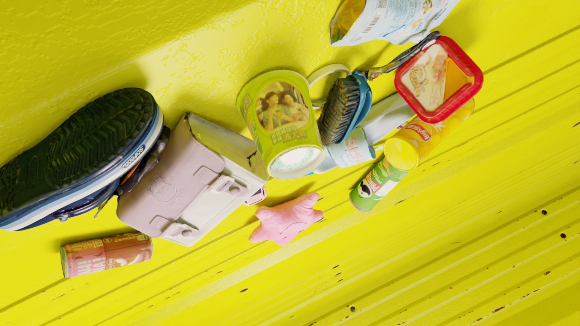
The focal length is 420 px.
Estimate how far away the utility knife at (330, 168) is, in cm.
88.6
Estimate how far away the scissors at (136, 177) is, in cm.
60.3
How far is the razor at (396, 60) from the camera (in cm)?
62.9
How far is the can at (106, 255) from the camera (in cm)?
74.6
